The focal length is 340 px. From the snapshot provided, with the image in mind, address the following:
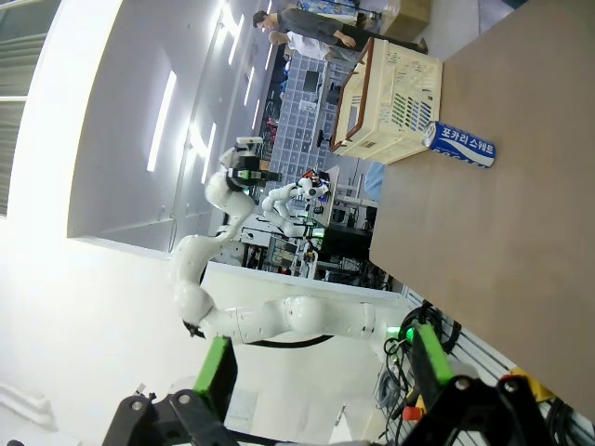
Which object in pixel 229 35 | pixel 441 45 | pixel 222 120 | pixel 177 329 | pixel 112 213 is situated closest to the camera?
pixel 177 329

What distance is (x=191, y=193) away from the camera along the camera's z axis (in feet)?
13.951

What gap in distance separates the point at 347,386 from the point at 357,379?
85mm

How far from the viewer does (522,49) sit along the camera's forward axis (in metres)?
0.416

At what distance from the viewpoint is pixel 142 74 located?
2350 mm

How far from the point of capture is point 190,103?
11.763 ft

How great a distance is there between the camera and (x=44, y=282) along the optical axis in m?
1.788

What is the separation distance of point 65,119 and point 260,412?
229.2cm

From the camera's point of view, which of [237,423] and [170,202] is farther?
[170,202]

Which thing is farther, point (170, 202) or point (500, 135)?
point (170, 202)

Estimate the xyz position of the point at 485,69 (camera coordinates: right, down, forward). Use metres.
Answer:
(0.359, -0.315, 0.537)

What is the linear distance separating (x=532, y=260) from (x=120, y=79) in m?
2.595

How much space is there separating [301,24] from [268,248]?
2579 mm

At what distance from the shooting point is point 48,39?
62.00 inches

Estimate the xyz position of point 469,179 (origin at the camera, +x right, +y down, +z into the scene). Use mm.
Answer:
(316, -96, 579)

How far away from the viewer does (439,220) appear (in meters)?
0.683

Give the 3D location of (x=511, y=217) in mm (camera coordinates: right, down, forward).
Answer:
(314, -19, 437)

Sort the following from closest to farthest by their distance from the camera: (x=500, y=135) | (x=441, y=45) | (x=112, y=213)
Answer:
(x=500, y=135), (x=112, y=213), (x=441, y=45)

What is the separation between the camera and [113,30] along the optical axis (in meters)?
1.717

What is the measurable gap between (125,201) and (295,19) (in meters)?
2.118

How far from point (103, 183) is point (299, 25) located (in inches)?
80.99

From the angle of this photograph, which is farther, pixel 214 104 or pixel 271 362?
pixel 214 104

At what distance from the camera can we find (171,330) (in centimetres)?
188.4
